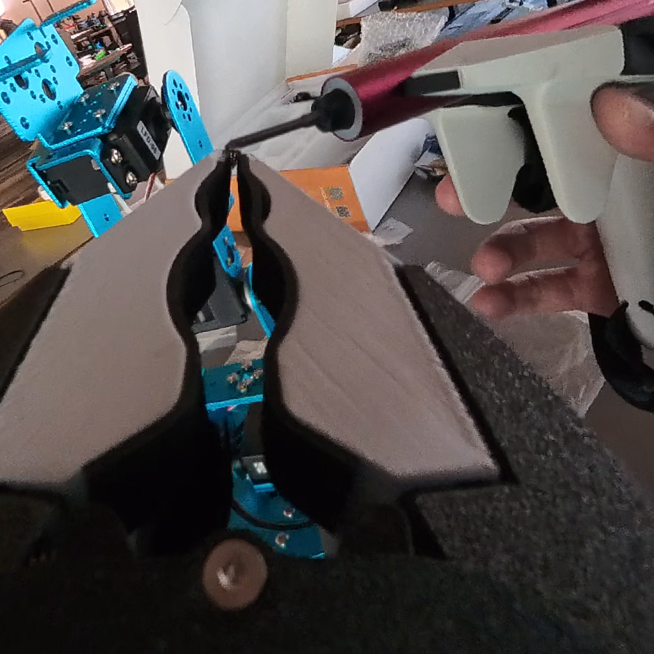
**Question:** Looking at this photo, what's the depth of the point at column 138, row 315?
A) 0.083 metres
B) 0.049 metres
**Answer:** A

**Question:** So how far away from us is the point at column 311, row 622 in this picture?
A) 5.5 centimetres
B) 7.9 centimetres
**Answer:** A

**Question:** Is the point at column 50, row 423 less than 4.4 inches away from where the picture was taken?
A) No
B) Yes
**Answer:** B

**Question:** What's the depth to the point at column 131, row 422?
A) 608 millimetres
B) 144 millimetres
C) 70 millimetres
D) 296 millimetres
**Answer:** C

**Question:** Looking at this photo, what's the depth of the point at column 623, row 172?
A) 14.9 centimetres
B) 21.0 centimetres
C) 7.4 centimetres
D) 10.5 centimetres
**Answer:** B

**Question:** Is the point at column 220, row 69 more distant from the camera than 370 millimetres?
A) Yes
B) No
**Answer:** A

